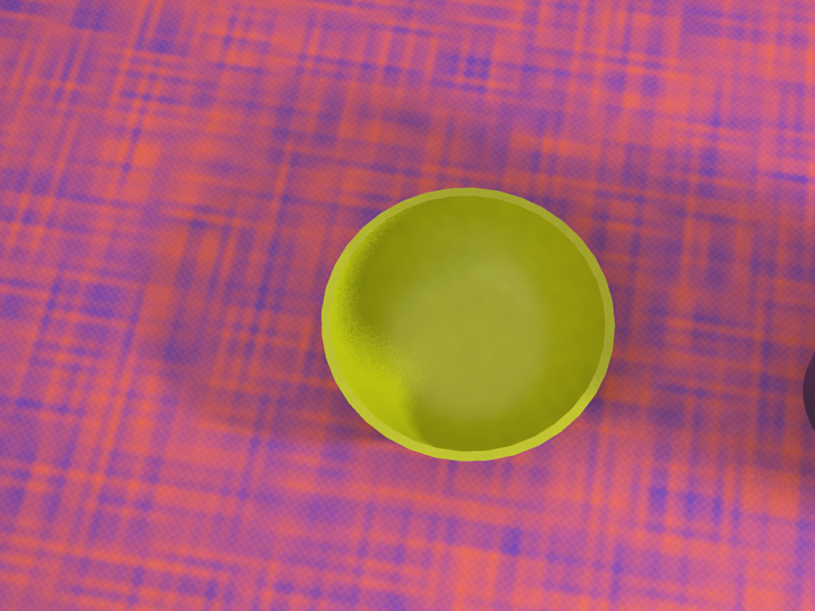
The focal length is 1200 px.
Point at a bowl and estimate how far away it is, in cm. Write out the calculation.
Position in the image: (468, 324)
Opposite edges: (321, 324), (614, 324)
Span in pixels = 614 − 321 = 293 px
Real span ≈ 9.3 cm
Distance from the camera = focal length × real span ÷ span in pixels = 1200 × 9.3 ÷ 293 = 38.1 cm
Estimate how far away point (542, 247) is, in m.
0.402
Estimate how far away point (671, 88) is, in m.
0.447
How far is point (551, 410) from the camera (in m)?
0.384
